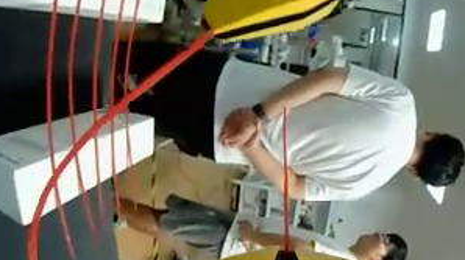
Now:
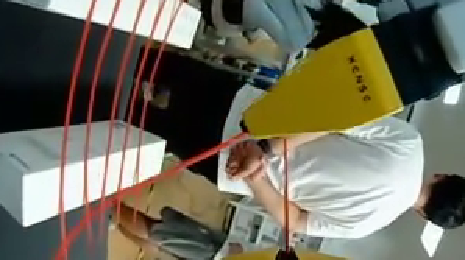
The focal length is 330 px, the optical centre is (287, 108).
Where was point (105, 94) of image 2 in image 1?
[83, 81]
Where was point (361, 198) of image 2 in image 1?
[358, 157]
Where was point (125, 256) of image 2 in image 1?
[140, 253]
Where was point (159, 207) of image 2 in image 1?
[164, 197]
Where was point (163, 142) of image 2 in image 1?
[150, 120]
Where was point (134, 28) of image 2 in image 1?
[102, 7]
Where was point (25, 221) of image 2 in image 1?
[24, 220]
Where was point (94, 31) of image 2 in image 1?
[62, 18]
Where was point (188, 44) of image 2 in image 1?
[158, 18]
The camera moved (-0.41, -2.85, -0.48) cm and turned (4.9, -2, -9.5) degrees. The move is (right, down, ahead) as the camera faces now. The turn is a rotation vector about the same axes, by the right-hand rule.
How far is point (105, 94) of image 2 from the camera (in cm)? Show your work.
Match in image 1: (83, 81)
Lens distortion: too large to triangulate
Depth by eye ~ 46.8 cm
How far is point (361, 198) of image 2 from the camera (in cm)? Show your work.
Match in image 1: (358, 157)
Lens distortion: small
Corrected for the turn = (358, 157) rotated by (-4.9, 2, 9.5) degrees = (360, 199)
Disparity in x = 360 - 361 = -1 px, too small to triangulate
Depth by eye ~ 94.2 cm
